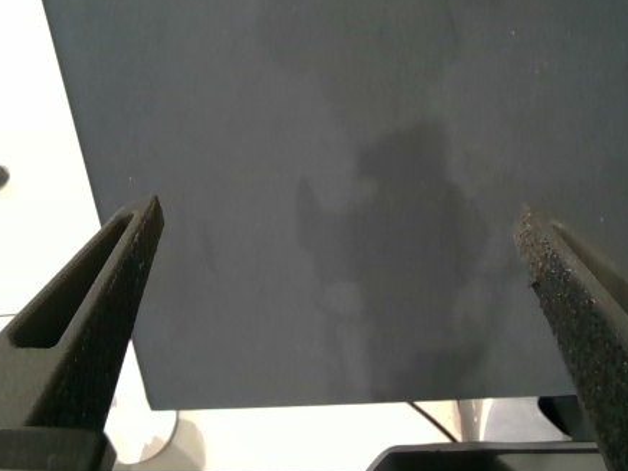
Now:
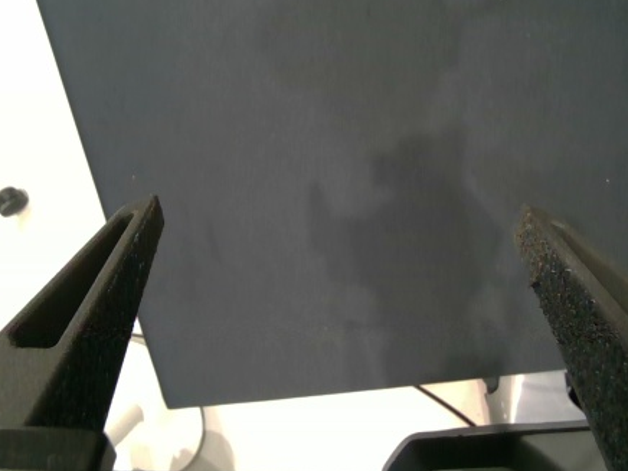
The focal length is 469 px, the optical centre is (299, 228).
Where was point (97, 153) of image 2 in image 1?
[94, 151]
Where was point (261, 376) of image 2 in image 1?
[247, 384]
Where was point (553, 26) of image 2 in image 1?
[562, 65]
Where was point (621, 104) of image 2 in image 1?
[621, 146]
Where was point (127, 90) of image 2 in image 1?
[129, 89]
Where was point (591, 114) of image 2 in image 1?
[591, 154]
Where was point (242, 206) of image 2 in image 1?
[240, 216]
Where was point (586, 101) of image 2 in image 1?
[588, 141]
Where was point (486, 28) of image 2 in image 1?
[496, 60]
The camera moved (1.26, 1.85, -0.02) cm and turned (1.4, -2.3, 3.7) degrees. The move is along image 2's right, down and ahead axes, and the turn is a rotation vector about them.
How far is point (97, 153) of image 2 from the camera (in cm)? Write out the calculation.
Same point in image 1: (94, 151)
Lens distortion: small
With the camera's turn undone = (94, 151) rotated by (-1.4, 2.3, -3.7) degrees = (113, 176)
Parallax in y = 176 - 153 = 23 px
Pixels from centre = 176 - 228 = -52 px
Depth = (focal length * move down - pixels from centre * move ahead) / parallax = (469 * 1.85 - (-52) * (-0.02)) / 23 = (867.65 - 1.04) / 23 = 866.61 / 23 = 37.7 cm
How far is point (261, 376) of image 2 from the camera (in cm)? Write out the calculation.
Same point in image 1: (247, 384)
Lens distortion: small
With the camera's turn undone = (247, 384) rotated by (-1.4, 2.3, -3.7) degrees = (276, 399)
Parallax in y = 399 - 376 = 23 px
Pixels from centre = 399 - 228 = 171 px
Depth = (focal length * move down - pixels from centre * move ahead) / parallax = (469 * 1.85 - 171 * (-0.02)) / 23 = (867.65 - (-3.42)) / 23 = 871.07 / 23 = 37.9 cm
